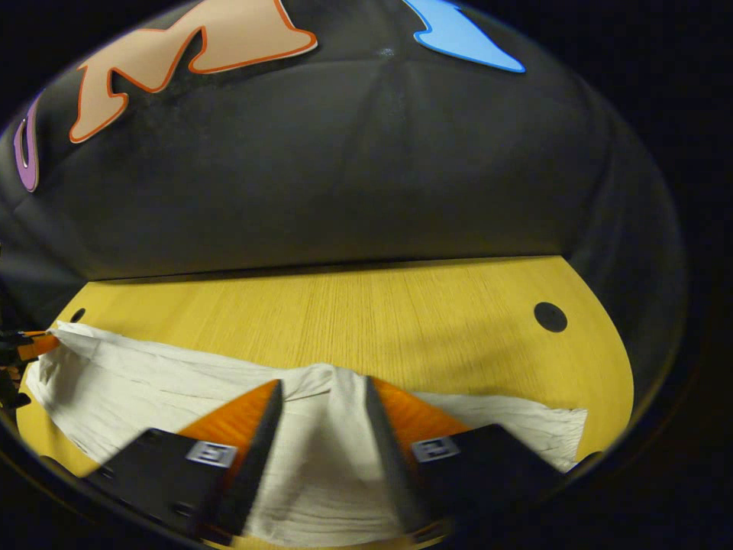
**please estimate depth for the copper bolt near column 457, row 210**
Not in the image

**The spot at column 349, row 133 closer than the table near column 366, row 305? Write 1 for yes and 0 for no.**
1

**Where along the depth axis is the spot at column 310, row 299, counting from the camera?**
28.9 centimetres

